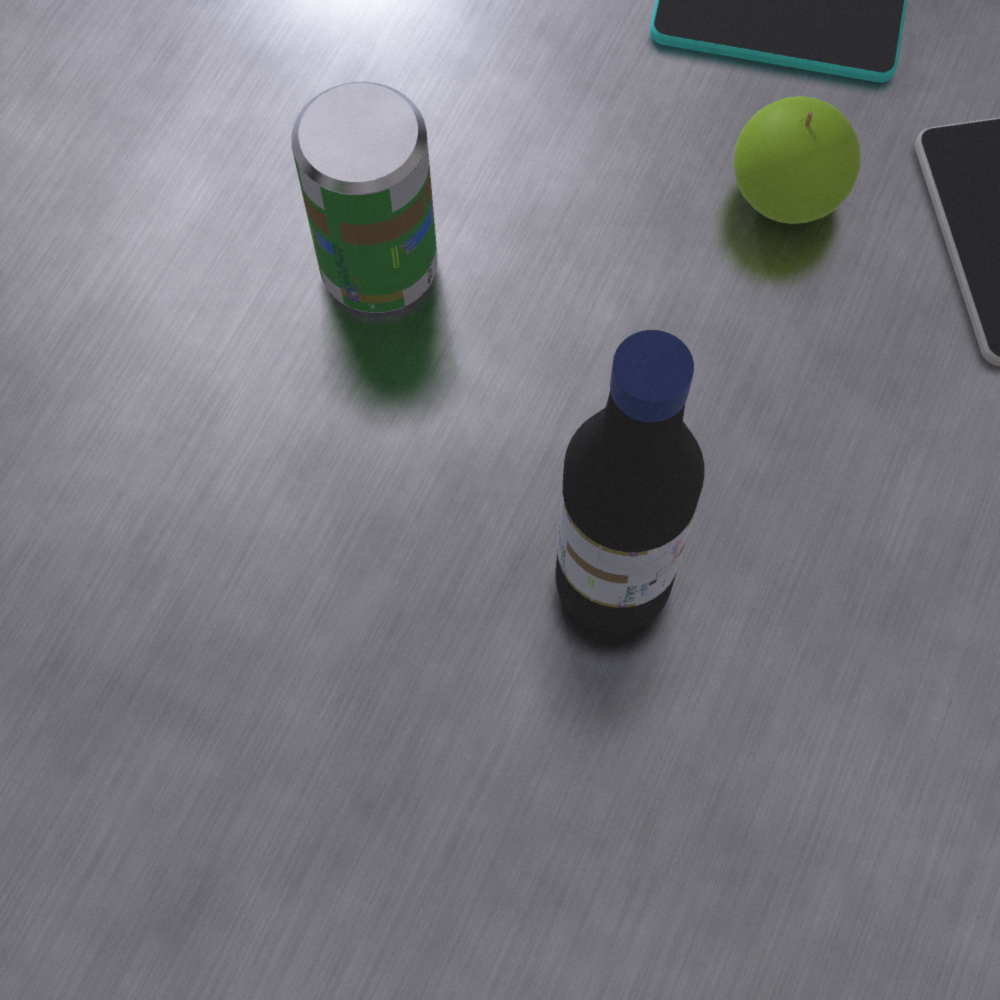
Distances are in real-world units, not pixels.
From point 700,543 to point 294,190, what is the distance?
1.017ft

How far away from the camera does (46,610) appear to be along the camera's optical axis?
0.758m

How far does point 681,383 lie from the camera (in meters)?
0.547

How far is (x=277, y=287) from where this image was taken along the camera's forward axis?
2.723 feet

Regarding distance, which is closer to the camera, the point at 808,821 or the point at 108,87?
the point at 808,821

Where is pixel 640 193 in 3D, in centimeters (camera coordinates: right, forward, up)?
(8.0, 85.2, 17.5)

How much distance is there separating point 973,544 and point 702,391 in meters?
0.161

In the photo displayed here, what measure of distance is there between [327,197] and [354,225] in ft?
0.074

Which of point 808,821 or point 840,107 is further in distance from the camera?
point 840,107

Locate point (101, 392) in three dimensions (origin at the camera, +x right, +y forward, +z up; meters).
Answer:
(-0.215, 0.806, 0.058)

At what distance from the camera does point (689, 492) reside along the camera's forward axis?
621mm

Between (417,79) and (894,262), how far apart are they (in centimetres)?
29.8

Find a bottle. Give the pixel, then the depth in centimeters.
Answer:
(630, 489), 60.5 centimeters

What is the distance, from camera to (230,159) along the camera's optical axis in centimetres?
86.3

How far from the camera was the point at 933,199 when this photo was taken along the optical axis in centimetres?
84.4

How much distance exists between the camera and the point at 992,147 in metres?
0.852

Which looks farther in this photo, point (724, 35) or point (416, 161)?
point (724, 35)

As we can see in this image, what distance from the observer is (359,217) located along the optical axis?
73.2 cm
